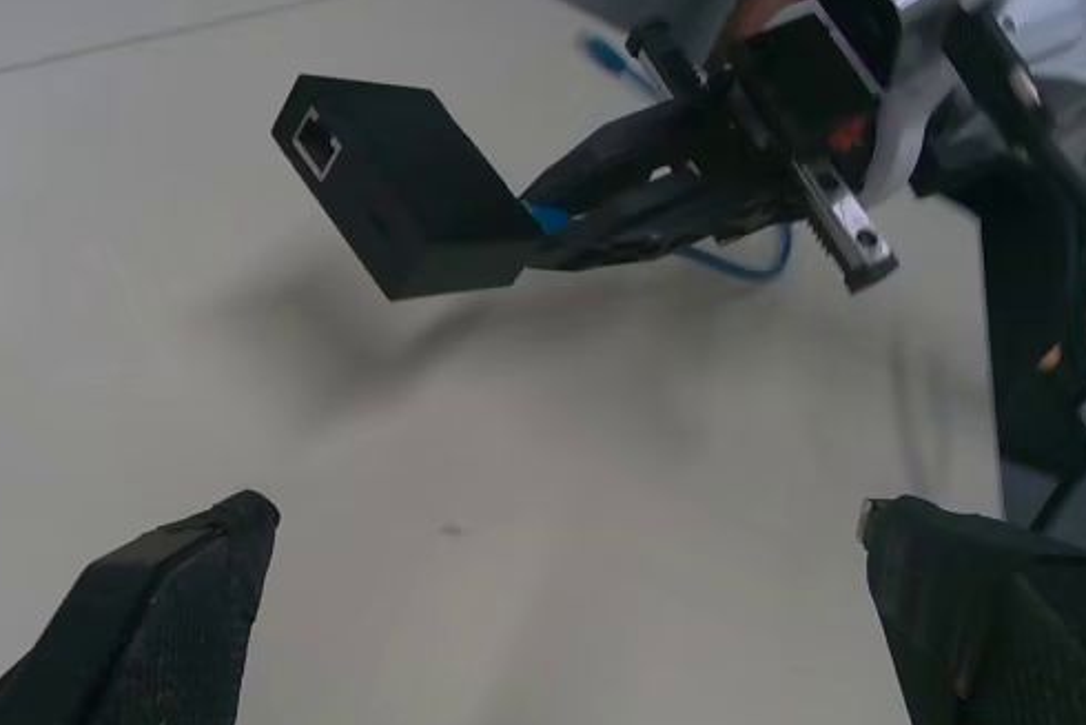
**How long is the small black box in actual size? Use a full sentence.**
The true length of the small black box, not its pixel size, is 6.3 cm.

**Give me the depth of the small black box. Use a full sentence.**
The camera sees the small black box at a depth of 20.2 cm.

